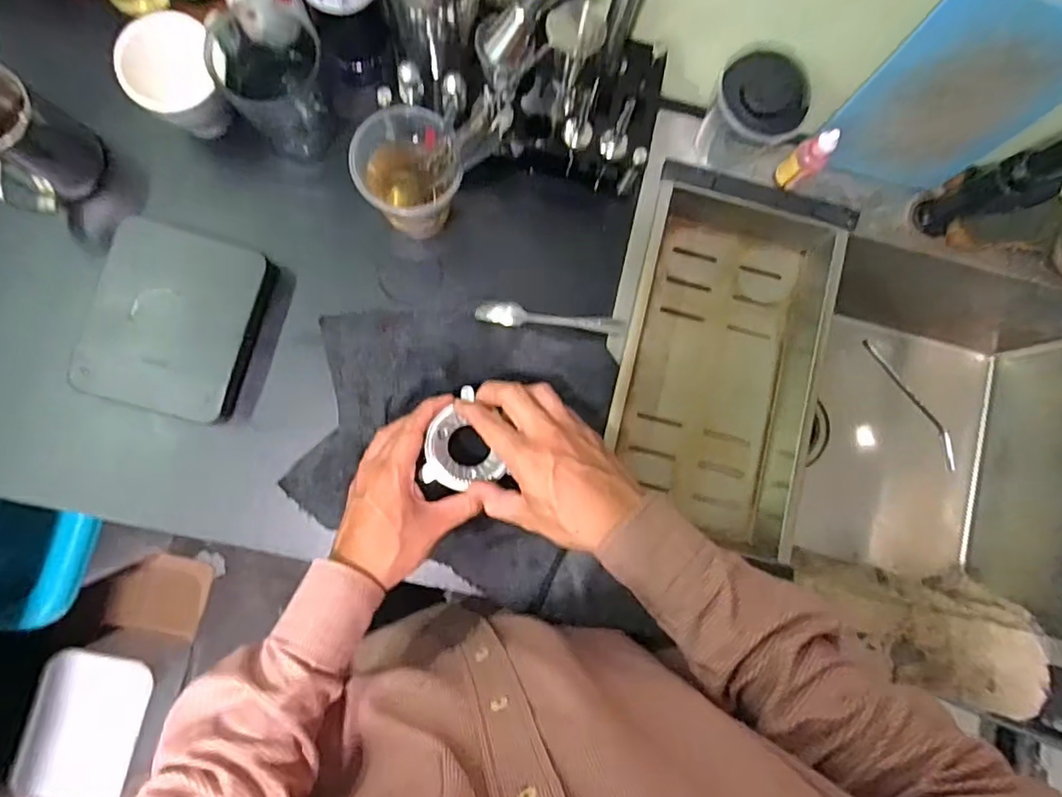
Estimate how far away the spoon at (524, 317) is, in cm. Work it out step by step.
Edges: (474, 311), (624, 324)
Actual span across the line of sight ≈ 14.4 cm
Apparent span = √((624 - 474)² + (324 - 311)²) = 151 px
Focal length ≈ 590 px
Distance from the camera = focal length · actual span / apparent span = 590 · 14.4 / 151 = 56.3 cm
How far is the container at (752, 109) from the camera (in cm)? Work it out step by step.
Edges: (779, 50), (730, 170)
Actual span across the line of sight ≈ 11.8 cm
Apparent span = √((779 - 730)² + (170 - 50)²) = 130 px
Distance from the camera = focal length · actual span / apparent span = 590 · 11.8 / 130 = 53.6 cm
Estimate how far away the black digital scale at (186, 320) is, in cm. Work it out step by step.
Edges: (202, 235), (145, 410)
Actual span across the line of sight ≈ 16.2 cm
Apparent span = √((202 - 145)² + (410 - 235)²) = 184 px
Distance from the camera = focal length · actual span / apparent span = 590 · 16.2 / 184 = 51.9 cm
